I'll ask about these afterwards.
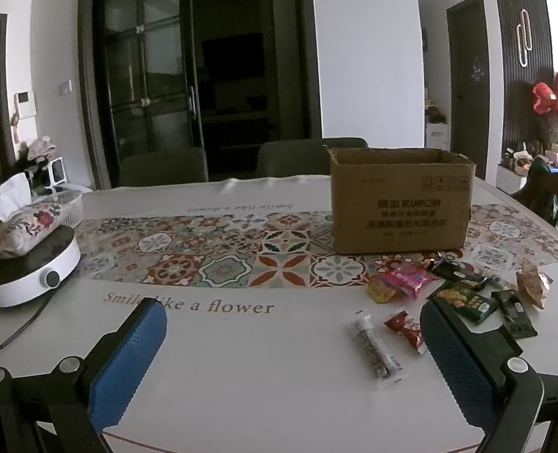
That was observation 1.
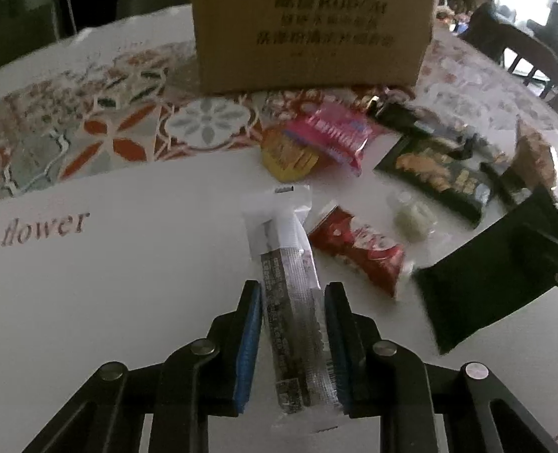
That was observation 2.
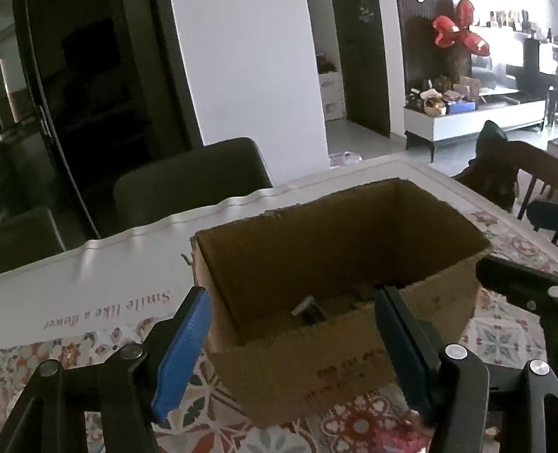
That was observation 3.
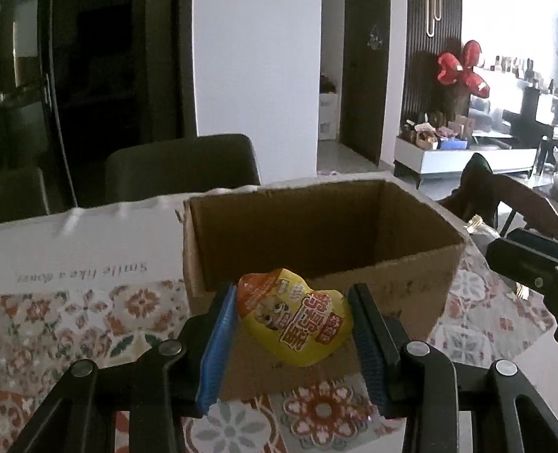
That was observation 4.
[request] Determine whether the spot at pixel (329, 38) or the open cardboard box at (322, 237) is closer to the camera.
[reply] the open cardboard box at (322, 237)
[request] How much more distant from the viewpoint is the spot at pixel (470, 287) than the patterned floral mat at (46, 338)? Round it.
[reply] 3 inches
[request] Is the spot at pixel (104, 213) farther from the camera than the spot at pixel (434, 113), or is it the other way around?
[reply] the spot at pixel (434, 113)
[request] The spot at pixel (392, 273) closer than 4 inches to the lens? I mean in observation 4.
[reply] no
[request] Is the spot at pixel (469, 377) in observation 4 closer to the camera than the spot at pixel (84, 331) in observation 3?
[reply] yes
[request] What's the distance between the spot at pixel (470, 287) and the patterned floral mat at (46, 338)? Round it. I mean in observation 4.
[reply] 24 inches
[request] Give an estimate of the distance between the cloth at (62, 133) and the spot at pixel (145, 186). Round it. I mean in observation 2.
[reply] 6 inches
